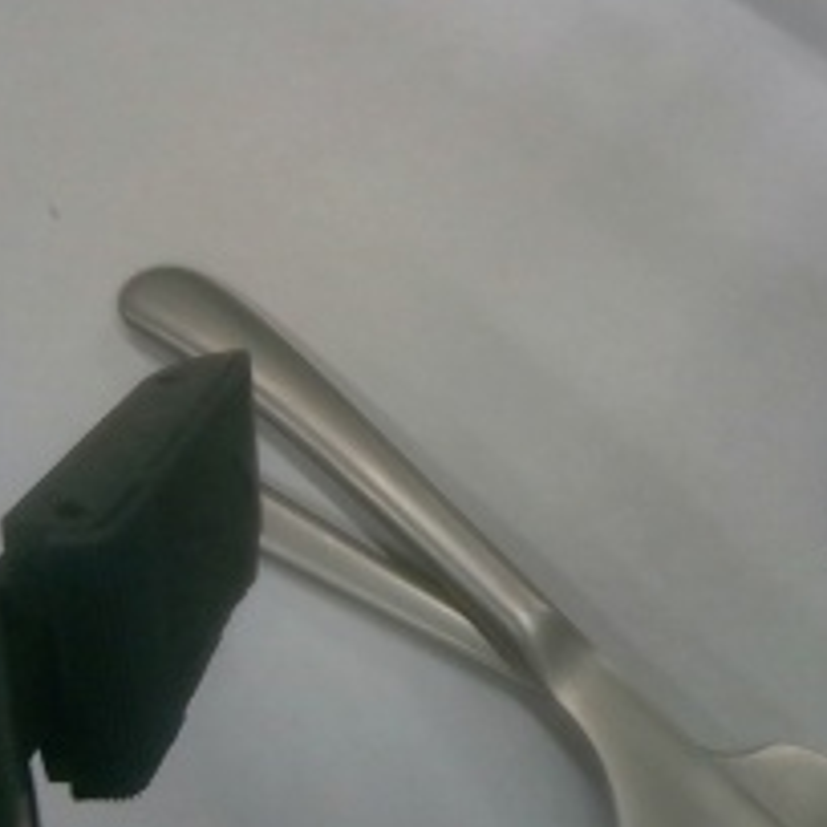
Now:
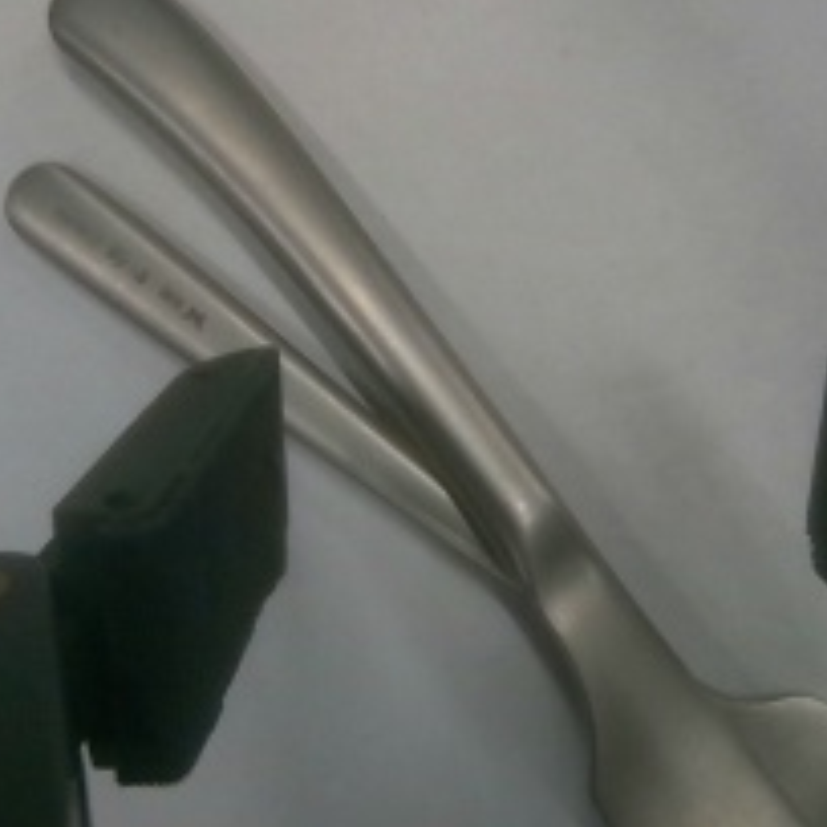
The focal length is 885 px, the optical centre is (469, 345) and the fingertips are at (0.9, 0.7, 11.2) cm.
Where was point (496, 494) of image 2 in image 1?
[503, 610]
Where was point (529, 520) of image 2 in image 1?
[532, 627]
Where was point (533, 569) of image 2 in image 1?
[542, 666]
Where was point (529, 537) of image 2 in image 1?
[534, 640]
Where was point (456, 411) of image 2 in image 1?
[462, 550]
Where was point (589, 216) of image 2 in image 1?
[543, 390]
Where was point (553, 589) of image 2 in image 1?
[561, 678]
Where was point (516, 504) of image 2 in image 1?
[520, 615]
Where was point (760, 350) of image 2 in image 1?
[689, 470]
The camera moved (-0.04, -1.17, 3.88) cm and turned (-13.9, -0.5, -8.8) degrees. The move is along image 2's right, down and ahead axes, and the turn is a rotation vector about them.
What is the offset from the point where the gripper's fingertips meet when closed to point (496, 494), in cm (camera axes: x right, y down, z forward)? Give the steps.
Same point in image 1: (503, 610)
Lens distortion: small
Corrected for the turn = (503, 610) rotated by (13.9, 0.5, 8.8) degrees = (486, 391)
Parallax in y = 391 - 494 = -103 px
Pixels from centre = 391 - 345 = 46 px
Depth = (focal length * move down - pixels from centre * move ahead) / parallax = (885 * (-1.17) - 46 * 3.88) / (-103) = (-1035.45 - 178.48) / (-103) = -1213.93 / (-103) = 11.8 cm
Right of the camera = (x - centre x) * depth / focal length = (496 - 469) * 11.8 / 885 = 0.4 cm
Down from the camera = (y - centre y) * depth / focal length = (494 - 345) * 11.8 / 885 = 2.0 cm
Offset = (right, down, depth) - fingertips = (0.4, 2.0, 11.8) - (0.9, 0.7, 11.2) = (-0.5, 1.3, 0.6) cm
Is that point where the fingertips would close? maybe
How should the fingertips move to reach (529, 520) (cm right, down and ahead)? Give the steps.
Same point in image 1: (532, 627)
Lens distortion: small
Corrected for the turn = (532, 627) rotated by (13.9, 0.5, 8.8) degrees = (511, 411)
Parallax in y = 411 - 520 = -109 px
Pixels from centre = 411 - 345 = 66 px
Depth = (focal length * move down - pixels from centre * move ahead) / parallax = (885 * (-1.17) - 66 * 3.88) / (-109) = (-1035.45 - 256.08) / (-109) = -1291.53 / (-109) = 11.8 cm
Right of the camera = (x - centre x) * depth / focal length = (529 - 469) * 11.8 / 885 = 0.8 cm
Down from the camera = (y - centre y) * depth / focal length = (520 - 345) * 11.8 / 885 = 2.3 cm
Offset = (right, down, depth) - fingertips = (0.8, 2.3, 11.8) - (0.9, 0.7, 11.2) = (-0.1, 1.6, 0.6) cm
Is that point where the fingertips would close? no
